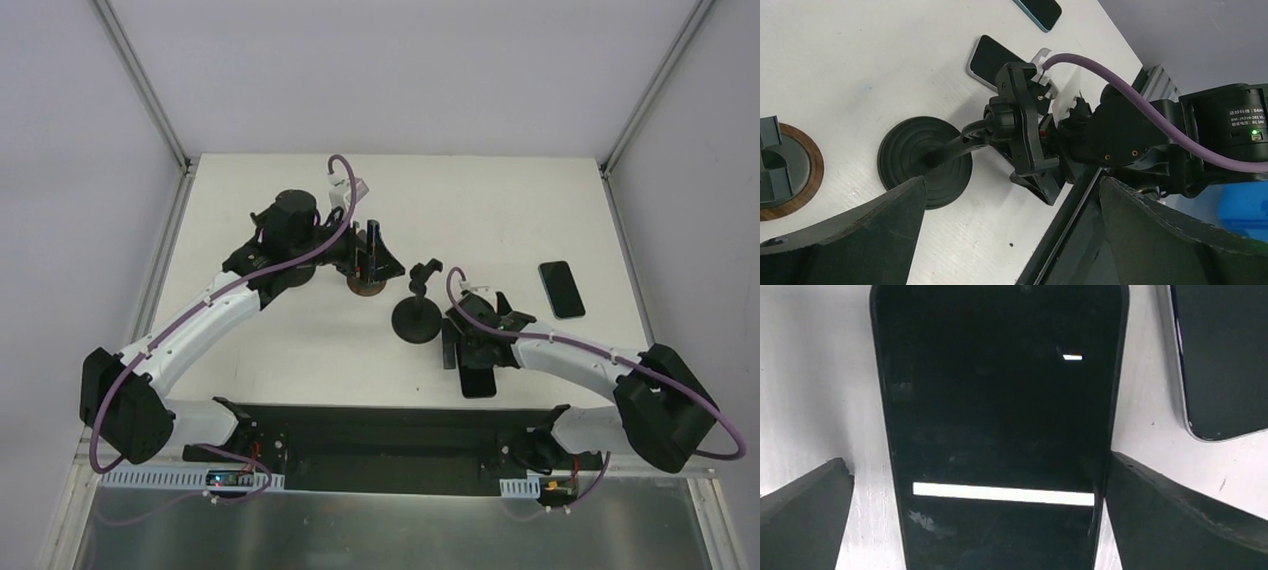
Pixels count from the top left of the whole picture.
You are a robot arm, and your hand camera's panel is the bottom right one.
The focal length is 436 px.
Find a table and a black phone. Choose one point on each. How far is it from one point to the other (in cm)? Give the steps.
Table: at (789, 417), depth ≈ 14.3 cm
Black phone: at (999, 440), depth ≈ 14.4 cm
Difference across the image ≈ 7.0 cm
Depth difference = 14.4 - 14.3 = 0.1 cm
Straight-line distance = sqrt(difference across the image^2 + depth difference^2) = sqrt(7.0^2 + 0.1^2) = 7.0 cm
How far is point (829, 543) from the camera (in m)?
0.128
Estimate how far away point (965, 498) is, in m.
0.153
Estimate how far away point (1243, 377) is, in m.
0.131
